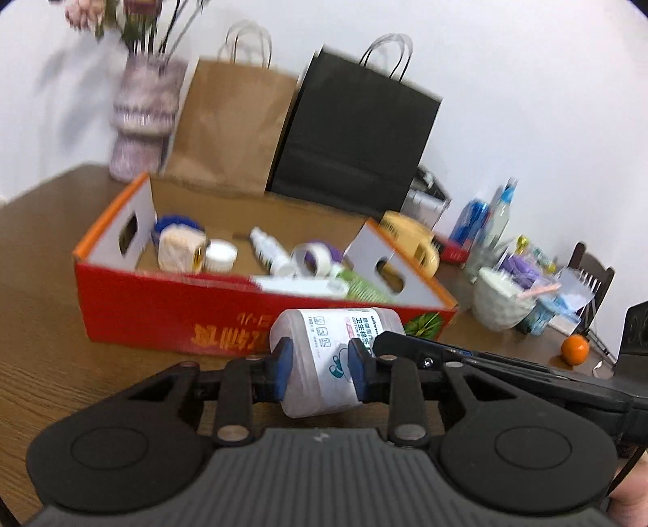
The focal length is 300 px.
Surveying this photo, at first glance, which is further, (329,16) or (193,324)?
(329,16)

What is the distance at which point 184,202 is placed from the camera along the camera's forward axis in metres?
0.35

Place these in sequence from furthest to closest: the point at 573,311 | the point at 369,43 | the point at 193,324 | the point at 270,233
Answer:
1. the point at 573,311
2. the point at 369,43
3. the point at 270,233
4. the point at 193,324

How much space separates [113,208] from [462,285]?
0.59 meters

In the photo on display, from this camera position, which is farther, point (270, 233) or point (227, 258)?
point (270, 233)

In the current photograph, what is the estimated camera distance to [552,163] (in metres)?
0.69

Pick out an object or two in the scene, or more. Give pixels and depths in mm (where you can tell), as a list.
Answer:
- white bowl [502, 304]: 400 mm
- black bag [356, 138]: 498 mm
- translucent jar [336, 328]: 163 mm
- brown paper bag [230, 129]: 488 mm
- chair [591, 275]
- red cardboard box [162, 308]: 175 mm

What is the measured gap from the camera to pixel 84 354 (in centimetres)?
16.0

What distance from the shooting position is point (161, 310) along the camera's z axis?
0.576 feet

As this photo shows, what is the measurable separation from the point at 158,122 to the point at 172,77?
3.36 inches

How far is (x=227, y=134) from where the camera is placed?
49.0 cm

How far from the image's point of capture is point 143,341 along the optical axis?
0.19 meters

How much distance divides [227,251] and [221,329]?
14.7 cm

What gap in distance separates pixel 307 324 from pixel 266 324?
0.192 ft

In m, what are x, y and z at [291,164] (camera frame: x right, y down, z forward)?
(-0.055, -0.184, 0.502)

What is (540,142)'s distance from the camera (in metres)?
0.65

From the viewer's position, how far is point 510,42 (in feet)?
1.64

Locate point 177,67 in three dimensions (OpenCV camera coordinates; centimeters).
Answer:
(-25.1, -35.1, 39.0)
